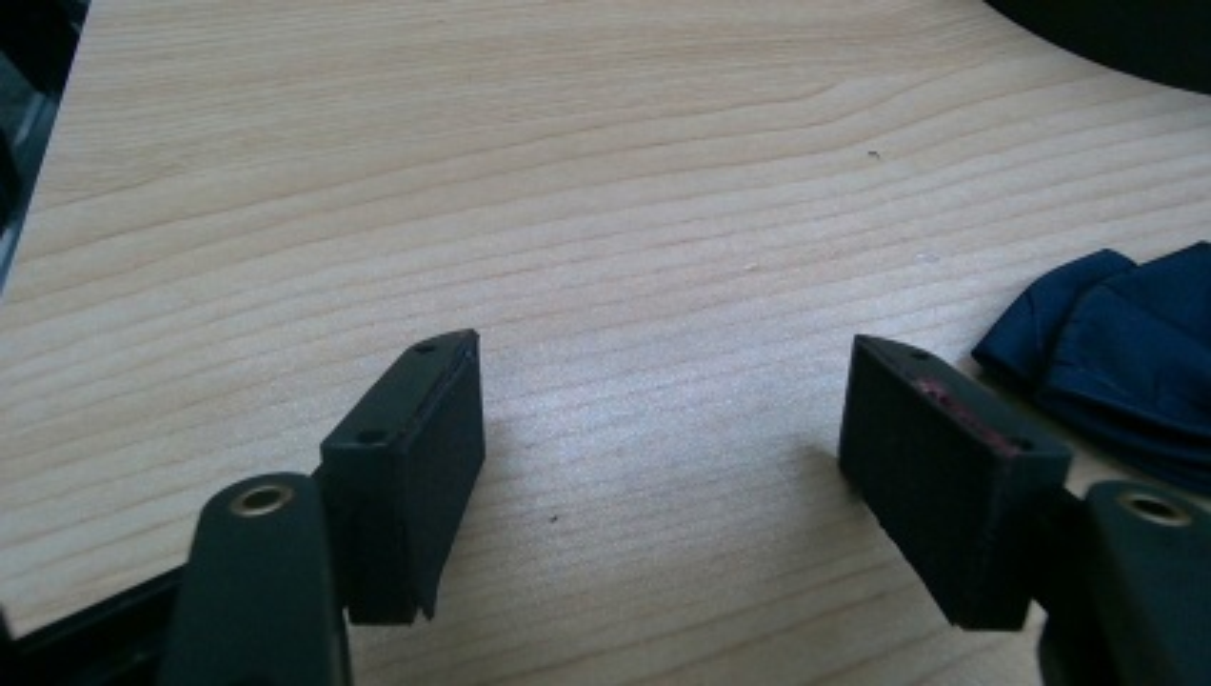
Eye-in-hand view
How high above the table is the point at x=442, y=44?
It's 0.000m up.
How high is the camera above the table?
The camera is at 0.102m.
